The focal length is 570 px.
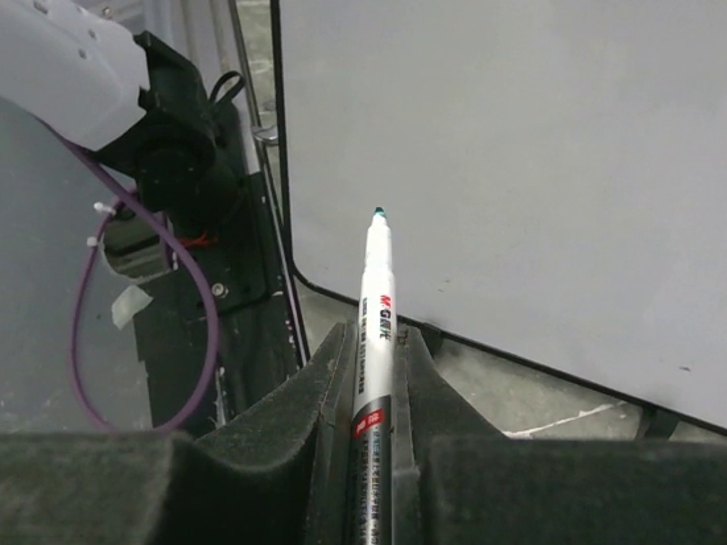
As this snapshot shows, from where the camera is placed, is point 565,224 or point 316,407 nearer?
point 316,407

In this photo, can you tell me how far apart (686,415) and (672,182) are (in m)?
0.171

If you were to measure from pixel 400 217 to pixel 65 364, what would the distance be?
0.315m

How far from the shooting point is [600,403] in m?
0.368

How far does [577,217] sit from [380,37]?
0.131 m

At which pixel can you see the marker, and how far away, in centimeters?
(374, 310), 14.3 centimeters

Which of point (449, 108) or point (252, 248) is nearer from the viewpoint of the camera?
point (449, 108)

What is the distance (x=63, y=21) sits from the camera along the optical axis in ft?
1.016

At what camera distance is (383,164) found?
0.311 metres

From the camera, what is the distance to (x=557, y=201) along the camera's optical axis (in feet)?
0.930

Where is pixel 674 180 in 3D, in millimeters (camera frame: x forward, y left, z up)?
(252, -142, 42)

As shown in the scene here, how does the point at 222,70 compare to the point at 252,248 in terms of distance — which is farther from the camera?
the point at 222,70

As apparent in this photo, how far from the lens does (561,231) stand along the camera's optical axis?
0.969ft

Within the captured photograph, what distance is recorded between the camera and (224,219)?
1.530 feet

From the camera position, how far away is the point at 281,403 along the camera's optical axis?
0.313 feet

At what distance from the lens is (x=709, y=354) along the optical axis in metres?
0.312

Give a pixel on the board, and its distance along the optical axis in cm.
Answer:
(623, 152), 25.2 cm

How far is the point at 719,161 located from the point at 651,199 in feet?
0.111

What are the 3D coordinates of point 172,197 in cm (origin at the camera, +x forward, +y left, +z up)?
(40.2, 13.1, 5.2)
